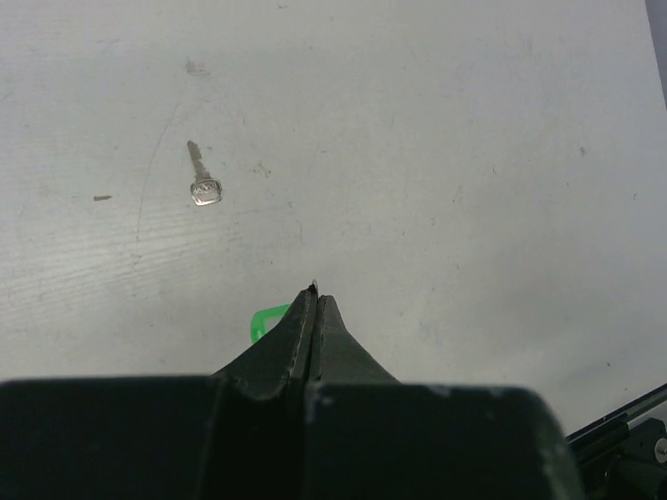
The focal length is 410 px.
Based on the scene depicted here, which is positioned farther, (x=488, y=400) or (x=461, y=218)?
(x=461, y=218)

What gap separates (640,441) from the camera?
49.2 centimetres

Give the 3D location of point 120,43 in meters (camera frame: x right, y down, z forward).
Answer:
(-0.170, -0.170, 0.326)

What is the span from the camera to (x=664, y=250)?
21.72 inches

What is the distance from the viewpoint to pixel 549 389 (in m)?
0.46

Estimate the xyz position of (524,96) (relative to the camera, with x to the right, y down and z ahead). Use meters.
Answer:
(0.228, -0.187, 0.478)

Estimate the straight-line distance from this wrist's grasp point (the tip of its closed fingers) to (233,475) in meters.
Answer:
0.11

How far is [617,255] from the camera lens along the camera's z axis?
51.7 centimetres

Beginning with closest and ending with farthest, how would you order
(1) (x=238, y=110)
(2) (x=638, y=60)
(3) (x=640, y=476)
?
(1) (x=238, y=110), (3) (x=640, y=476), (2) (x=638, y=60)

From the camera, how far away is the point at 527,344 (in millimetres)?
454

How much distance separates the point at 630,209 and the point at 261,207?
48.6 centimetres

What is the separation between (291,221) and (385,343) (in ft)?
0.48

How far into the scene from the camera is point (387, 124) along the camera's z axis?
408 millimetres

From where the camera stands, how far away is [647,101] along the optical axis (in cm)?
56.1

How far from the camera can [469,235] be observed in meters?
0.43

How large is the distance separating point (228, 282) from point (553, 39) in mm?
492

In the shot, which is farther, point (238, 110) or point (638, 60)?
point (638, 60)

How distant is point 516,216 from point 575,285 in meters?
0.12

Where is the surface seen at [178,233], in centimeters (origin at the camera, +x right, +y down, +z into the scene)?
(-12.4, -1.7, 33.1)

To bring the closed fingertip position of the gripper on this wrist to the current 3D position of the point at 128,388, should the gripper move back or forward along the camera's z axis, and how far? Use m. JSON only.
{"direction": "back", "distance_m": 0.116}

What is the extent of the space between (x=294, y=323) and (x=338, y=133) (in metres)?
0.31

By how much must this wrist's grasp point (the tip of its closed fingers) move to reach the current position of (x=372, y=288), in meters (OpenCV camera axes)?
(0.044, 0.014, 0.240)

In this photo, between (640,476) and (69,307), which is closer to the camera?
(69,307)

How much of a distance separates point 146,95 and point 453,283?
0.33 meters

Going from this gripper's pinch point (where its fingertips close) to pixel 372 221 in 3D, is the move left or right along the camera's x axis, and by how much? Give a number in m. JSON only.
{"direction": "right", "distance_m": 0.045}

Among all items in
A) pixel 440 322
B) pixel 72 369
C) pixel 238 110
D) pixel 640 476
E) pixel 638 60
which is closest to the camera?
pixel 72 369

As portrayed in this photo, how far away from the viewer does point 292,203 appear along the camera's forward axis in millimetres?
367
